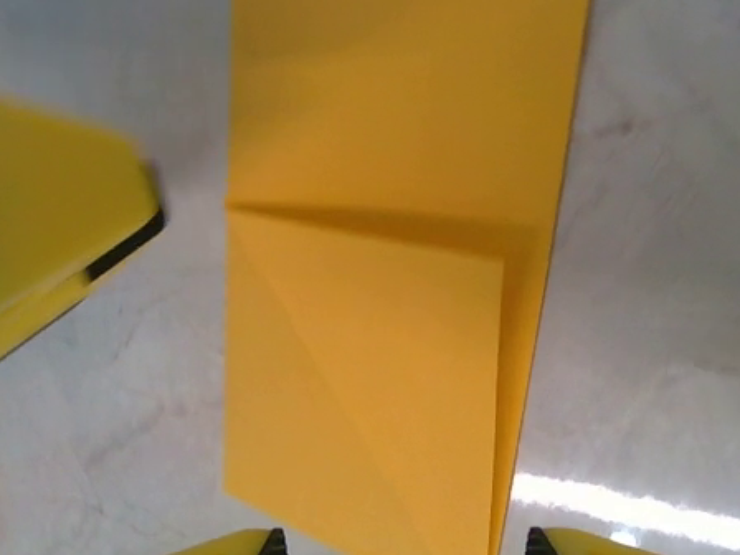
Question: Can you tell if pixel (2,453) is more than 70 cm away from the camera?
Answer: no

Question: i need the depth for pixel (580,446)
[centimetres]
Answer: 13.4 cm

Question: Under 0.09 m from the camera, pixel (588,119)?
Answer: no

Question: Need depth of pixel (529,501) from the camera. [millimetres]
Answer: 143 mm

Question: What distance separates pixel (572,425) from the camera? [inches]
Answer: 5.3 in

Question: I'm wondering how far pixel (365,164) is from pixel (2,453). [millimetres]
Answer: 244 mm

